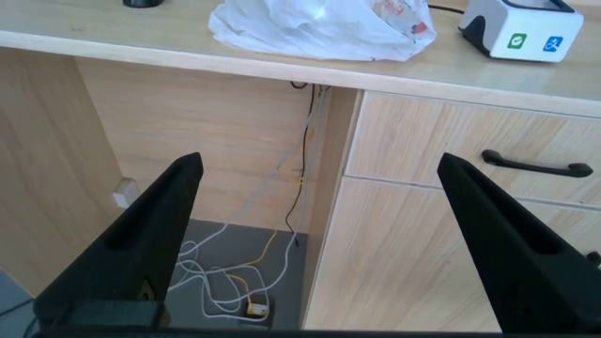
depth reading for the point at column 396, row 166 (inches): 15.1
depth reading for the point at column 495, row 41 (inches): 14.6
depth reading for the point at column 265, row 21 (inches): 12.7
depth reading for the point at column 303, row 100 (inches): 34.6
depth reading for the point at column 45, row 140 (inches): 32.0
depth reading for the point at column 231, row 230 (inches): 49.6
